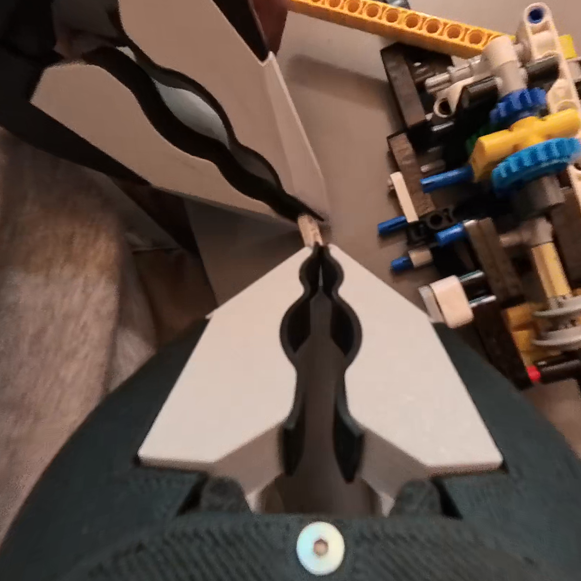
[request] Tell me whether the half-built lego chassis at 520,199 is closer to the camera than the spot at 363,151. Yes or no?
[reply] yes
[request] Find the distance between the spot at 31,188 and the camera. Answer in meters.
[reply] The camera is 0.160 meters from the spot at 31,188.
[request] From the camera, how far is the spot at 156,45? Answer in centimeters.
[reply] About 11.1 centimeters from the camera.
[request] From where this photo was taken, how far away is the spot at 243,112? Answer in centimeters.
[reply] I'd say 12.2 centimeters.
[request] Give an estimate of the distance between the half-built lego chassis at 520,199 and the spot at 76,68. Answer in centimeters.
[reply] It comes to 13.4 centimeters.
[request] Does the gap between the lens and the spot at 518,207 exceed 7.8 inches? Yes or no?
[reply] no
